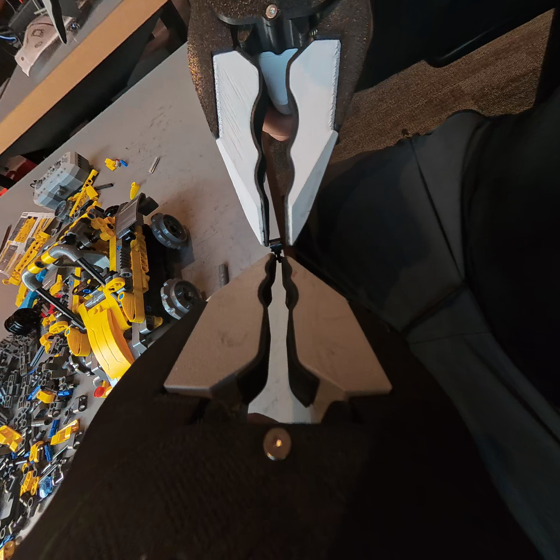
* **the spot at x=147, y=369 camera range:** 7cm.
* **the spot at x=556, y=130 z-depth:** 14cm.
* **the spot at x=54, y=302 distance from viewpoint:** 19cm.
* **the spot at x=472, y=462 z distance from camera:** 5cm.
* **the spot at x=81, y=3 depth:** 44cm.
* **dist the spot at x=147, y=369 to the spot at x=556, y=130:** 24cm.
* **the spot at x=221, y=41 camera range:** 12cm.
